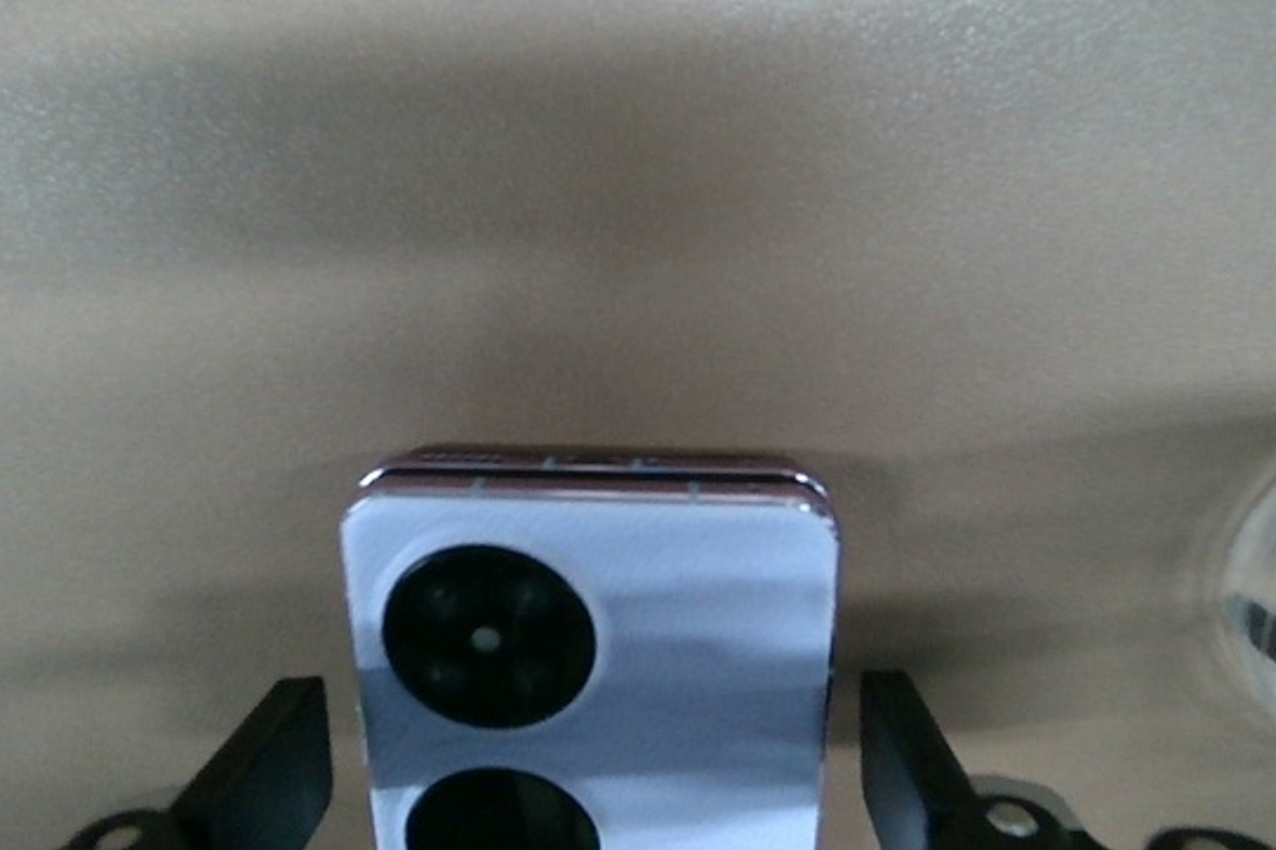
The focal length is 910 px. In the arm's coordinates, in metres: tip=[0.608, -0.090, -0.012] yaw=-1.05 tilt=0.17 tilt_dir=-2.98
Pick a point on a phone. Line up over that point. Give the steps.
Phone: at (594, 618)
Going straight down, the gripper lands at: (595, 690)
Offset right in the image ≈ 0.003 m
Offset up in the image ≈ 0.026 m
Image right, in the arm's axes = (cos(yaw), sin(yaw)) = (cos(-1.05), sin(-1.05)) = (0.498, -0.867)
Image up, in the arm's axes = (-sin(yaw), cos(yaw)) = (0.867, 0.498)
Move = offset right × image right + offset up × image up = 0.003 × (0.498, -0.867) + 0.026 × (0.867, 0.498) = (0.024, 0.010) m
New position = tip + move = (0.608, -0.090) + (0.024, 0.010) = (0.632, -0.080) m
Length of the move = √(0.024² + 0.010²) = 0.026 m
Lined up already (within 0.02 m)? 0.026 ≥ 0.02, so no
